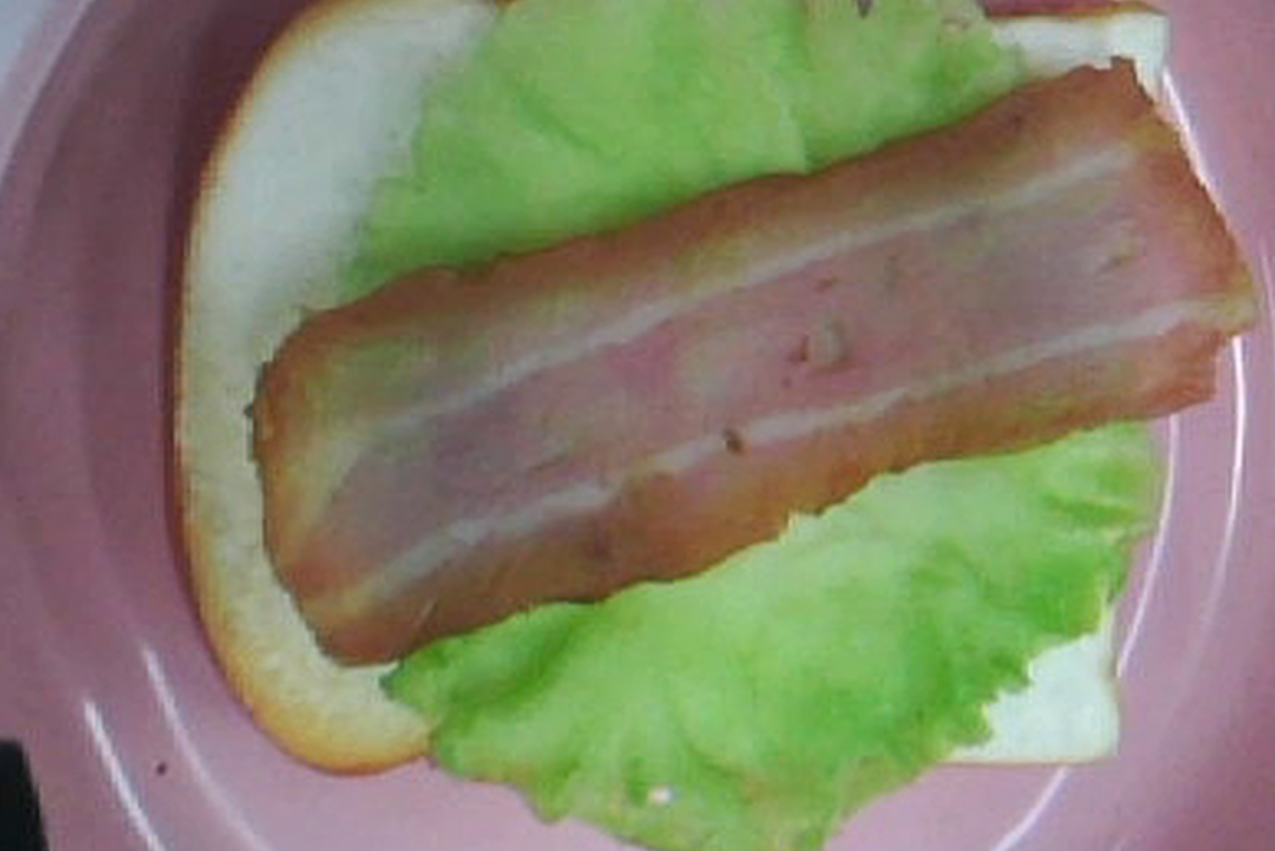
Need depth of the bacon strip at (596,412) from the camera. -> ~190 mm
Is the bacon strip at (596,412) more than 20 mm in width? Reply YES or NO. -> YES
